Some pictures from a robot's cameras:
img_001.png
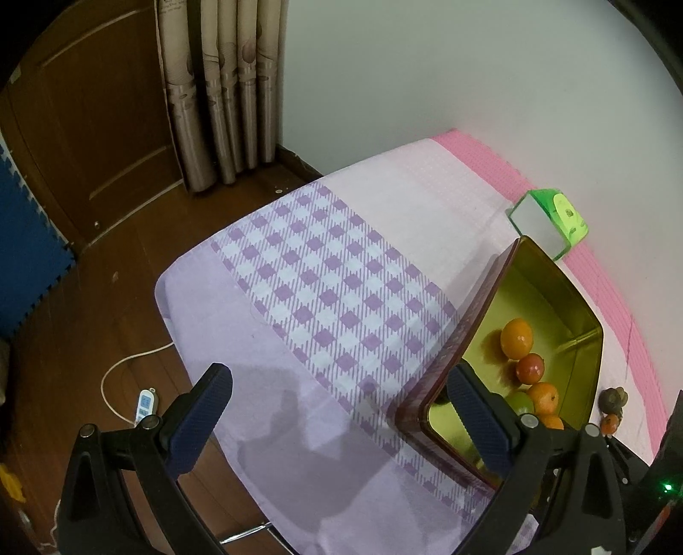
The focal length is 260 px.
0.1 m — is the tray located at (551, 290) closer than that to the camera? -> no
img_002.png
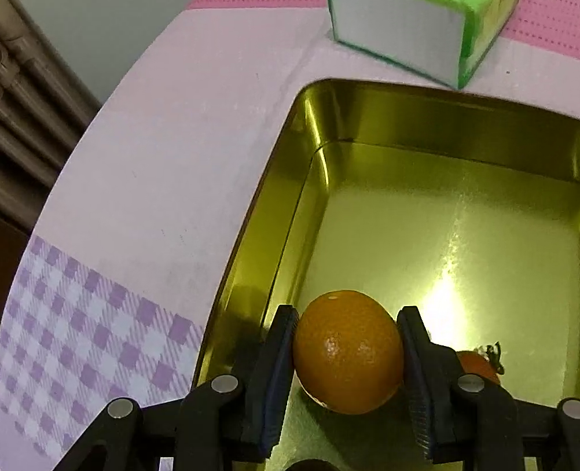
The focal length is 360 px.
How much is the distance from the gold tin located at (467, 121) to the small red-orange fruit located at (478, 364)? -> Roughly 0.105 m.
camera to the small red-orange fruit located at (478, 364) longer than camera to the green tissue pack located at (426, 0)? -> no
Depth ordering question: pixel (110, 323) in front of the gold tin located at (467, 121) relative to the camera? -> no
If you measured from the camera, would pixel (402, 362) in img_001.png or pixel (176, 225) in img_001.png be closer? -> That's pixel (402, 362) in img_001.png.
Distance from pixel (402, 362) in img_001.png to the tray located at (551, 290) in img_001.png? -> Straight line: 0.219 m.
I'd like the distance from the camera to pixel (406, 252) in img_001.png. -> Roughly 0.256 m.
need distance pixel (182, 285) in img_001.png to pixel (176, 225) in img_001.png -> Around 0.847 m, point to point.
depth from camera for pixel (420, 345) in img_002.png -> Depth: 0.091 m.
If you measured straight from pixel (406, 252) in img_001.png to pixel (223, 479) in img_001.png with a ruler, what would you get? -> They're about 0.733 m apart.
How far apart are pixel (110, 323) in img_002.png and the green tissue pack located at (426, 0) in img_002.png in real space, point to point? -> My estimate is 0.249 m.
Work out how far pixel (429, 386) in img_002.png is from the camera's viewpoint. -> The camera is 0.075 m from pixel (429, 386) in img_002.png.
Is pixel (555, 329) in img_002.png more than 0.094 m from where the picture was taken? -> yes
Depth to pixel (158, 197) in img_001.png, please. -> Somewhere near 0.895 m.
